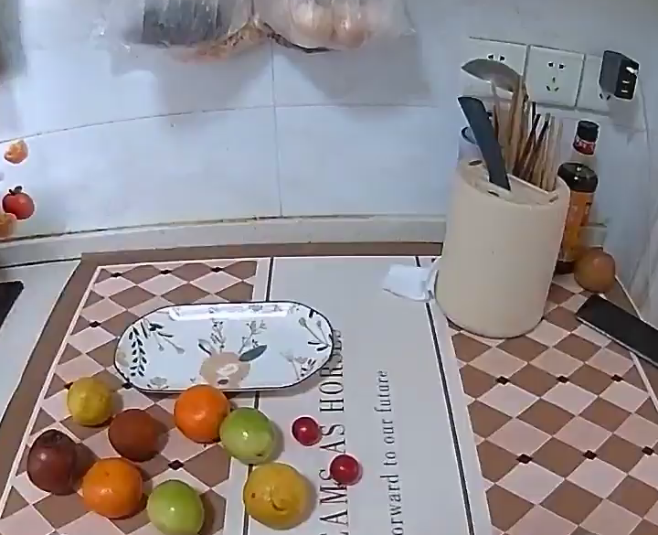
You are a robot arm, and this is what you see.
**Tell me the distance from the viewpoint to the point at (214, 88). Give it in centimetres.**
77.1 cm.

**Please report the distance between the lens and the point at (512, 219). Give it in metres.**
0.636 m.

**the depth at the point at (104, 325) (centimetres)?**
76.3 cm.

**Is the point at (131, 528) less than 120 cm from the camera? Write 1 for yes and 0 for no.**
1

